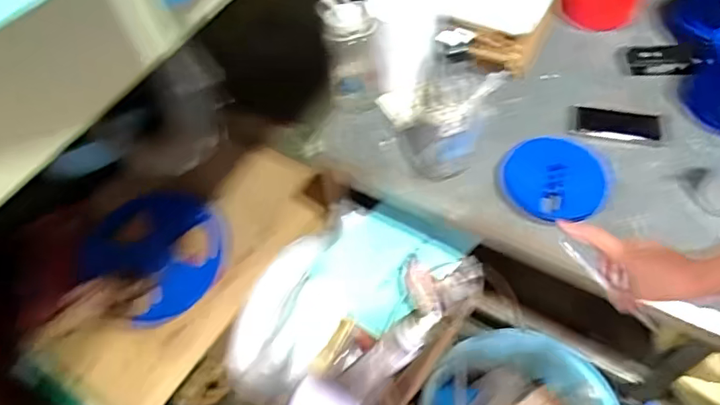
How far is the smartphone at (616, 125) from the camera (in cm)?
96.9
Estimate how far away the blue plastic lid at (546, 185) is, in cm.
89.4
